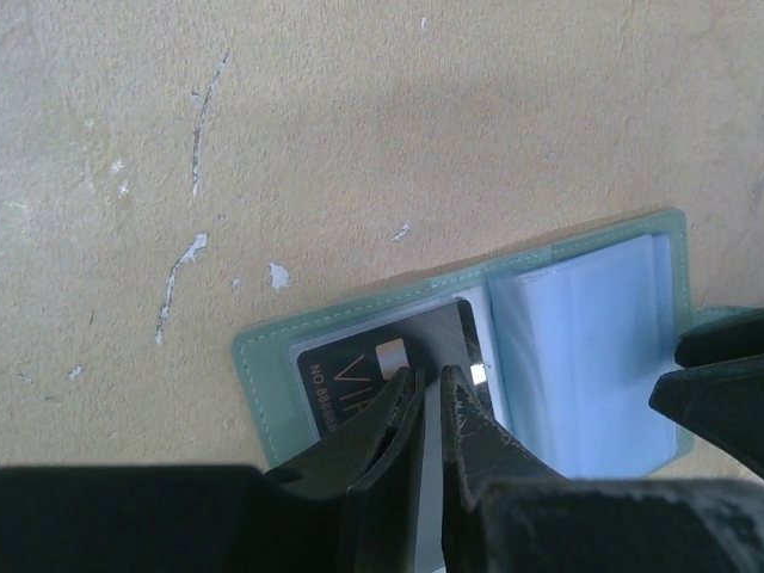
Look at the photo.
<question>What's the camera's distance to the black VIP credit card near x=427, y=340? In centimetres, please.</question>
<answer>Estimated at 15 cm.</answer>
